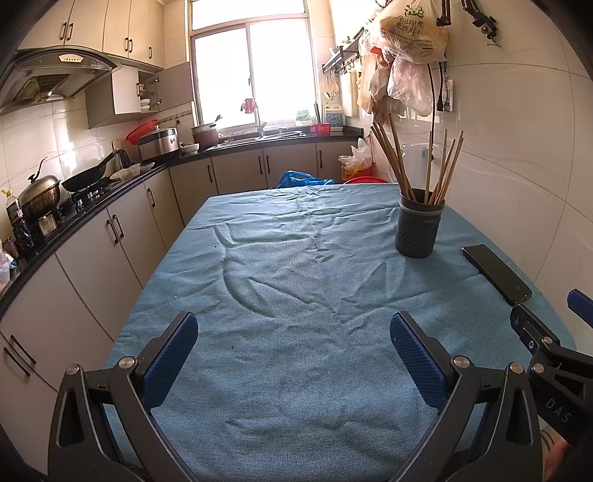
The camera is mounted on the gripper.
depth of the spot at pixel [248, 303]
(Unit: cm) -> ~29.5 cm
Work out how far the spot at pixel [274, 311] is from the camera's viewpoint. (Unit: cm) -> ~28.2 cm
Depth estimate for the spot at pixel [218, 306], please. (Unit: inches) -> ~11.5 in
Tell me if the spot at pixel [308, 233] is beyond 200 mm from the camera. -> Yes
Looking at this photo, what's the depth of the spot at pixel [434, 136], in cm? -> ~66.3 cm
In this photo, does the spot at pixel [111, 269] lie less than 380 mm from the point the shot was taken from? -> No
